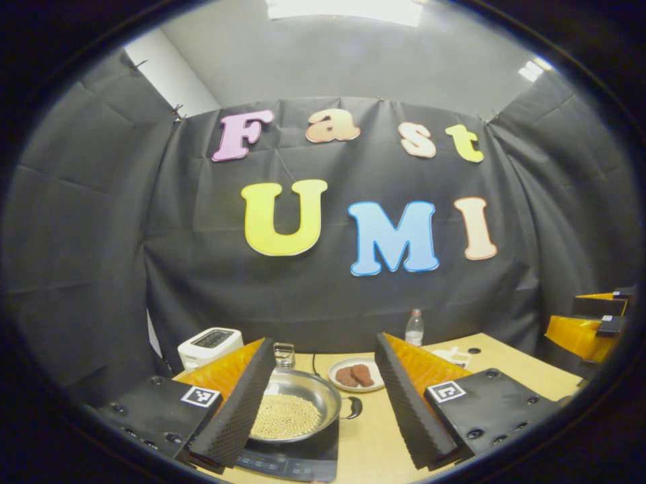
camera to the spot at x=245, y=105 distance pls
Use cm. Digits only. 102.2
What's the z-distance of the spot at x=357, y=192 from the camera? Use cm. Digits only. 88.2
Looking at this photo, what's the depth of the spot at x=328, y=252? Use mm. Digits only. 840
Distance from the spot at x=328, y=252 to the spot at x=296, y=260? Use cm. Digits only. 13.1
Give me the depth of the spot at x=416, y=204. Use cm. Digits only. 87.7
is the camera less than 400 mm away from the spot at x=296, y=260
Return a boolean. false
